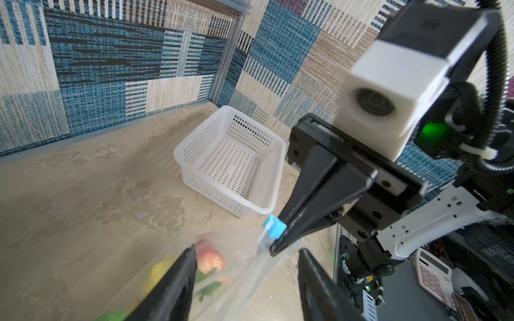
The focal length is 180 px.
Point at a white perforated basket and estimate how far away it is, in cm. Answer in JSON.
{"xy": [229, 156], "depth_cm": 63.3}
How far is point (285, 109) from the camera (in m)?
0.76
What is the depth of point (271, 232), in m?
0.11
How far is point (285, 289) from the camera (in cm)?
41.1
